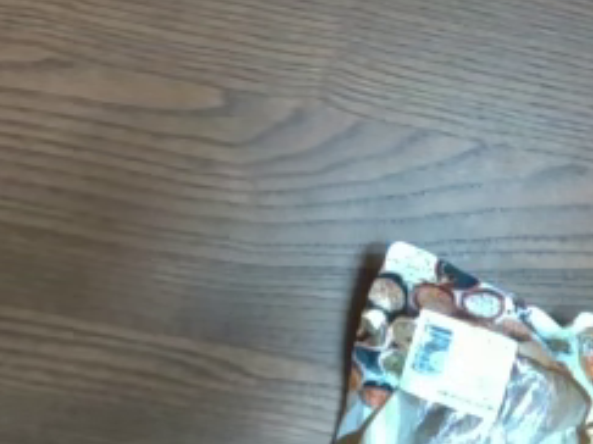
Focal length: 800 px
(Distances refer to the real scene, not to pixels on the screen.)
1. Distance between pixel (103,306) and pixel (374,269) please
around 13 cm
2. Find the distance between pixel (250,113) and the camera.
around 40 cm
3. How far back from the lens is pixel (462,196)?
around 40 cm
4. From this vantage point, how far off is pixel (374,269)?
around 39 cm
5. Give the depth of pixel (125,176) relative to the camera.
around 39 cm
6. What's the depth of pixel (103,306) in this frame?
around 39 cm
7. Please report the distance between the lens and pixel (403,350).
around 36 cm
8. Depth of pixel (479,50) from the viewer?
around 41 cm
